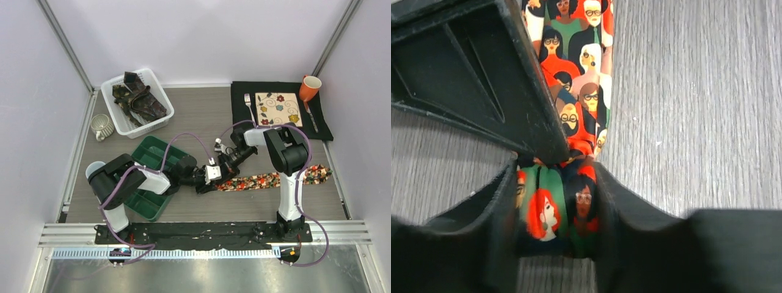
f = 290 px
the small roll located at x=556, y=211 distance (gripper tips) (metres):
0.035
